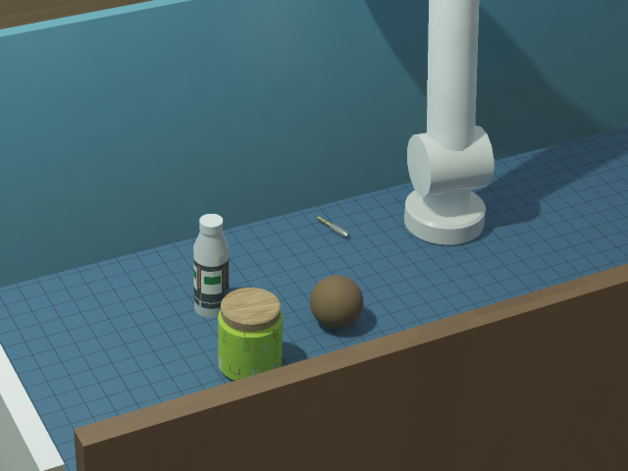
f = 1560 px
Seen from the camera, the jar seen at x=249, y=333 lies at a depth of 1.91 m.
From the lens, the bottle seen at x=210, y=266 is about 2.01 m away.
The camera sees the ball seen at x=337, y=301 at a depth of 2.01 m.
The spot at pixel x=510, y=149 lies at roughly 2.63 m from the camera.
